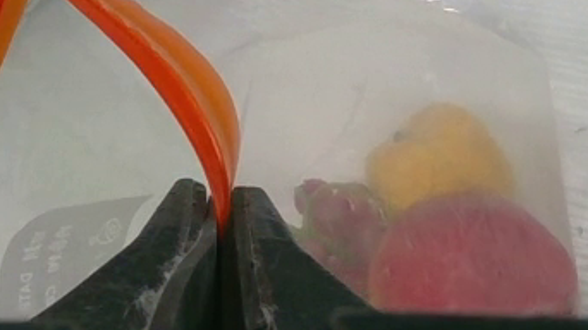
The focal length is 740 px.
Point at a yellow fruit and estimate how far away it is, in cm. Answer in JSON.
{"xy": [435, 153], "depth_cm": 35.0}
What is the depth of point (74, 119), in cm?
46.3
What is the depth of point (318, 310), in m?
0.087
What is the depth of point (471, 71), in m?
0.368
